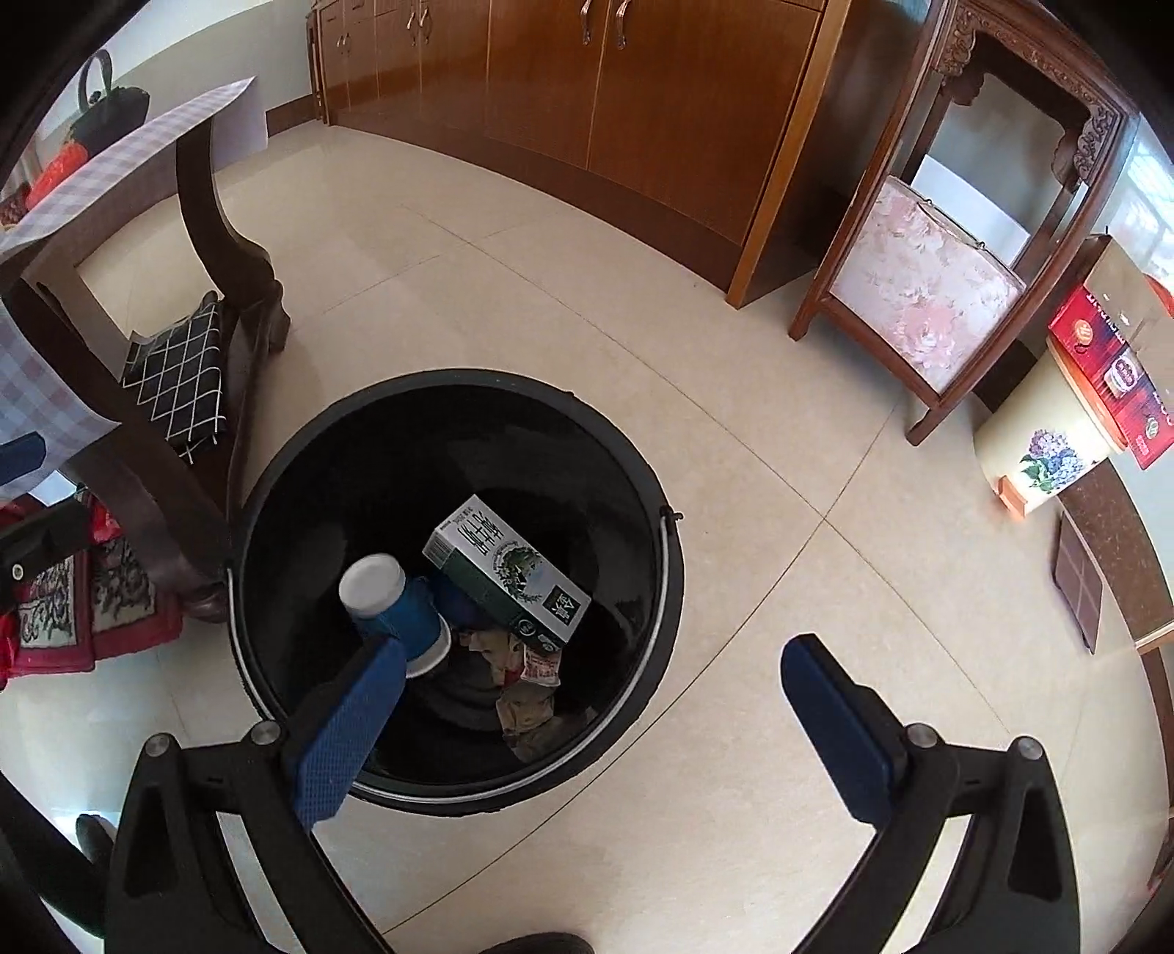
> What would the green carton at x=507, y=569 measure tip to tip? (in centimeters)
Roughly 12.8 cm.
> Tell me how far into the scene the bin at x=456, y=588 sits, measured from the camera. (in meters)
Roughly 0.357 m.
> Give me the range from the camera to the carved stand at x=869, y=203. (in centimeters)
Roughly 43.8 cm.
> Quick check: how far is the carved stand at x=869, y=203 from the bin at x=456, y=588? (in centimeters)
Roughly 71.1 cm.
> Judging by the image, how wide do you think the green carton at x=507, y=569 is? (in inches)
Roughly 2.5 in.
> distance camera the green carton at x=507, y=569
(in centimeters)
Roughly 32.8 cm.
